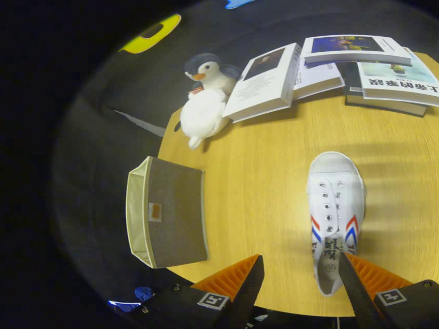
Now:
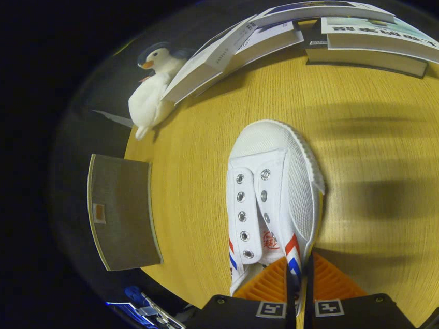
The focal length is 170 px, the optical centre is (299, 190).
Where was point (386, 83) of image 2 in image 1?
[398, 125]
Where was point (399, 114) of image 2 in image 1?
[405, 147]
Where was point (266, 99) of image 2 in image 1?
[320, 131]
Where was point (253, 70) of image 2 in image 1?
[303, 103]
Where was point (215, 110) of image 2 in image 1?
[274, 134]
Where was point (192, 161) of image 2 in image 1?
[257, 172]
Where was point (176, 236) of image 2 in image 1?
[235, 233]
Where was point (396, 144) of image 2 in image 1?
[403, 166]
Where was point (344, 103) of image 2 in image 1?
[373, 139]
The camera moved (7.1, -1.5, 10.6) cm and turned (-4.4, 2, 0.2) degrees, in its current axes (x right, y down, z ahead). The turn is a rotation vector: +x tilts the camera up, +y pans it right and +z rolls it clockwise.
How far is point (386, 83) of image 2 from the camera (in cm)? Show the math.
Same point in image 1: (398, 125)
Lens distortion: too large to triangulate
Depth ~ 13.7 cm
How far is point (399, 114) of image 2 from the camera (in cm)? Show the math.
Same point in image 1: (405, 147)
Lens distortion: too large to triangulate
Depth ~ 13.3 cm
